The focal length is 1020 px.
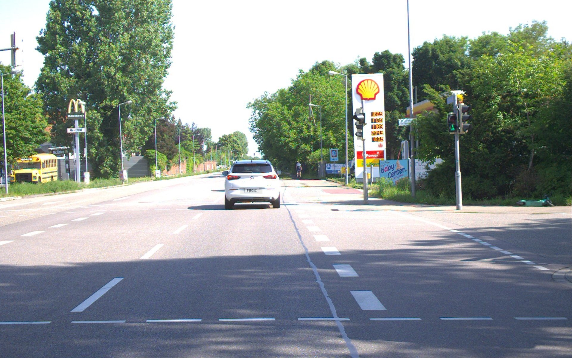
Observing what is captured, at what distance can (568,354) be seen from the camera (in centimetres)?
836

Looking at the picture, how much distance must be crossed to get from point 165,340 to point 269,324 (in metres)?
1.21

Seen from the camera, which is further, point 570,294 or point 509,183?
point 509,183

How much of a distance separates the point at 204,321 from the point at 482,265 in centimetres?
633

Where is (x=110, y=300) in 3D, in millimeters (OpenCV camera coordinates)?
(-1963, 1403, 11516)

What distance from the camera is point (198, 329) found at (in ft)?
31.3

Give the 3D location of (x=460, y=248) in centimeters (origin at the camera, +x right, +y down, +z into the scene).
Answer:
(305, 125, 1768)

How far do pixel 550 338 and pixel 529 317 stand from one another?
1.30 metres

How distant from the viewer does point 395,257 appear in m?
16.3

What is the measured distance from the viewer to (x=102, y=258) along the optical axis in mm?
16833

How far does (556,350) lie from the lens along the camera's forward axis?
8545mm

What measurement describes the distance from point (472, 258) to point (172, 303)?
6308 mm

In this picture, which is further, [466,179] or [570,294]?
[466,179]

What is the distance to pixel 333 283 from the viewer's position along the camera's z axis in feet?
42.7

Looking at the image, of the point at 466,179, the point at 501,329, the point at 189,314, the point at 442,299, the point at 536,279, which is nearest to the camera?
the point at 501,329

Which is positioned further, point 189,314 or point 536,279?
point 536,279

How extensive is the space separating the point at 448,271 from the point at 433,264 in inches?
38.4

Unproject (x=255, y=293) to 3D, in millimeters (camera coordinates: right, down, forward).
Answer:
(-344, 1386, 12113)

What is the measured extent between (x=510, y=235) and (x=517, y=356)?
39.1 feet

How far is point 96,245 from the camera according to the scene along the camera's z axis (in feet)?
63.7

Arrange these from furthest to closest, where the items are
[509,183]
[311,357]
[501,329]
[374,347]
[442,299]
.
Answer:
[509,183], [442,299], [501,329], [374,347], [311,357]

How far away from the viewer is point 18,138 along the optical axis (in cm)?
6941

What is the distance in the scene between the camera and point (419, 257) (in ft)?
53.2
